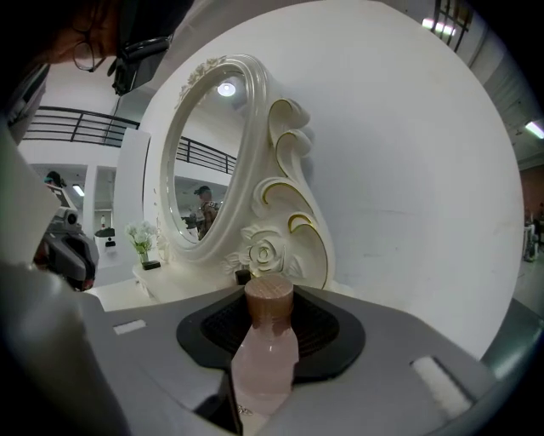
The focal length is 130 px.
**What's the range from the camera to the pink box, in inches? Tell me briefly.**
No pink box in view, so I can't say.

**Where in the image can you see a round wooden cap?**
(269,290)

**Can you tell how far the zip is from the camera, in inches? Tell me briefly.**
This photo doesn't show any zip.

